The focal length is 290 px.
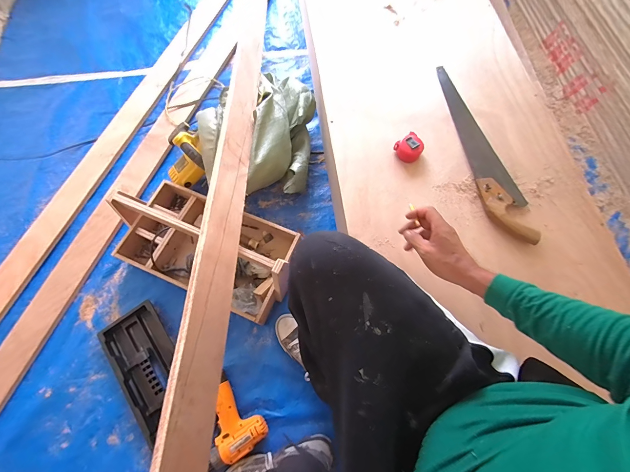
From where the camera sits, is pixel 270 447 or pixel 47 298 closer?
pixel 270 447

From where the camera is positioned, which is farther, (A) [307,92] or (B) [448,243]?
(A) [307,92]

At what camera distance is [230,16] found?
4.038 ft

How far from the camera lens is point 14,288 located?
2.730 feet

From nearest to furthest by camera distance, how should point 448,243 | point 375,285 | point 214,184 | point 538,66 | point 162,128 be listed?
point 375,285 → point 448,243 → point 214,184 → point 162,128 → point 538,66

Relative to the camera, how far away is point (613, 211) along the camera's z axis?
0.896 meters

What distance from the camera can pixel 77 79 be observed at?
111.8 centimetres

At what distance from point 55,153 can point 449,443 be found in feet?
4.482

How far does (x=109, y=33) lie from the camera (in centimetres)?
119.7

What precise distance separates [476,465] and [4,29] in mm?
2055

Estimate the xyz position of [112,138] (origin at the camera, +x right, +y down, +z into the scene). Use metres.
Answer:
(-0.714, -0.344, 1.022)

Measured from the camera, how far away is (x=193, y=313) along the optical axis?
510 millimetres

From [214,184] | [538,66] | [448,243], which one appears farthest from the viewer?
[538,66]

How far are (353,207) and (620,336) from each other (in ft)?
1.606

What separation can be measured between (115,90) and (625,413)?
4.970 feet

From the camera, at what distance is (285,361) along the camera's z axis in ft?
2.577

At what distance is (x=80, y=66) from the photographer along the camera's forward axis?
1.146m

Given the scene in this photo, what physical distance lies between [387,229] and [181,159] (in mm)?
661

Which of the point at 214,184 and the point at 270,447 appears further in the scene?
the point at 270,447

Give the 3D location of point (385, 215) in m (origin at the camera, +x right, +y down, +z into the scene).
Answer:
(0.169, -0.049, 0.693)

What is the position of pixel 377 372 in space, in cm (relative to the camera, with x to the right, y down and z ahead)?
(8.1, 17.7, 37.5)

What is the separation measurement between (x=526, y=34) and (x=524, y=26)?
4.16 inches

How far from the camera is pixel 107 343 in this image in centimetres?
78.3
